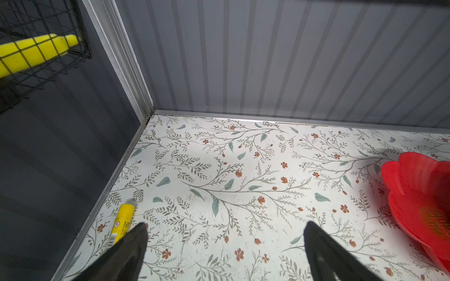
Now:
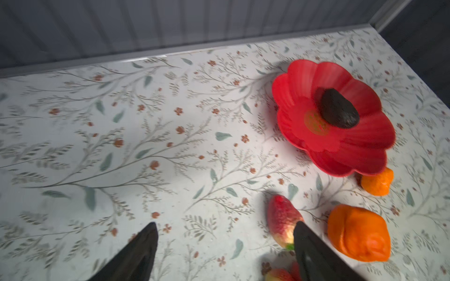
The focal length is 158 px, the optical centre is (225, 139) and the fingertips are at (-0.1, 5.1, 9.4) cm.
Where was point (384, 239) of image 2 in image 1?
out of view
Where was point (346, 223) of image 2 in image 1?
out of view
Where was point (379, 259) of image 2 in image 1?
out of view
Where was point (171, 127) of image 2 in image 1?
[277, 176]
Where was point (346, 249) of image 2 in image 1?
out of view
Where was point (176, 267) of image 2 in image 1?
out of view
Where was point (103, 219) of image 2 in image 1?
[220, 225]
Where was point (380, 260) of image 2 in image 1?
out of view
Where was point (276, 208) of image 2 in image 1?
out of view
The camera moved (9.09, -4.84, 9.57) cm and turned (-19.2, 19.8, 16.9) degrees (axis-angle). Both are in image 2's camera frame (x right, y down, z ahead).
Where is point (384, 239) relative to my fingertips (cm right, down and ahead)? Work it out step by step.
Same point in image 1: out of view, so can't triangulate
Depth by eye ≈ 21.2 cm
Right of the camera ≈ 21.4 cm
Down from the camera ≈ 12.6 cm
Offset = (right, down, depth) - fingertips = (21.4, 12.6, 21.2) - (-0.1, 5.1, 9.4) = (21.5, 7.5, 11.8) cm
Between the fingers? no
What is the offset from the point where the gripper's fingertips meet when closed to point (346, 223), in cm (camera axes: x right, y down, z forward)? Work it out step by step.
Same point in image 1: out of view, so can't triangulate
Depth by eye ≈ 23.0 cm
Right of the camera ≈ 17.8 cm
Down from the camera ≈ 11.4 cm
Offset = (right, down, depth) - fingertips = (17.8, 11.4, 23.0) - (-0.1, 5.1, 9.4) = (17.9, 6.3, 13.6) cm
Between the fingers? no
